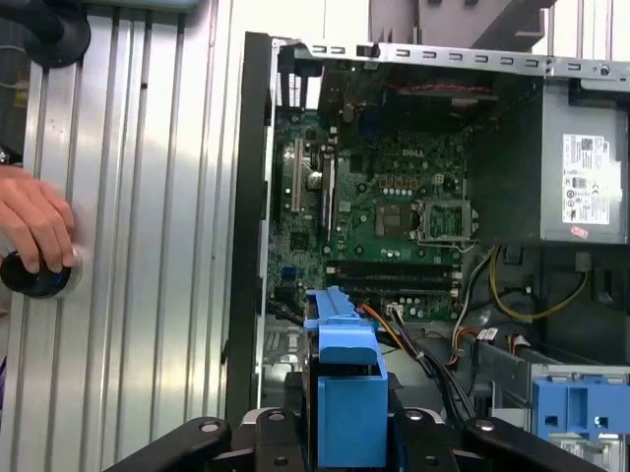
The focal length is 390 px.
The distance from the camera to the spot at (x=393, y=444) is 12 centimeters.
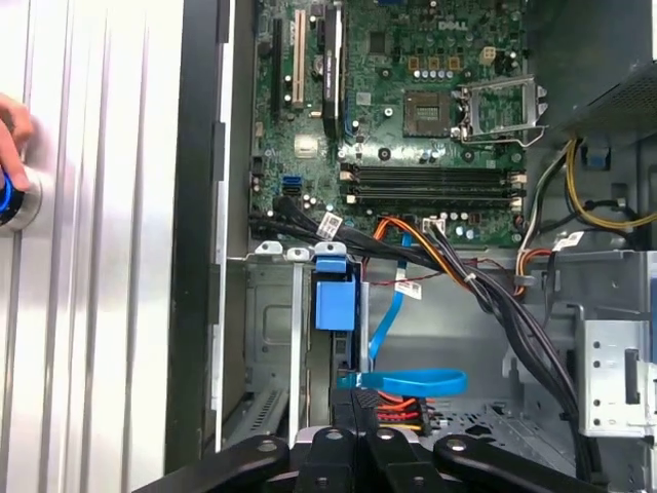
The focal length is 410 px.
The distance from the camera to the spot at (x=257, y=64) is 38 centimeters.
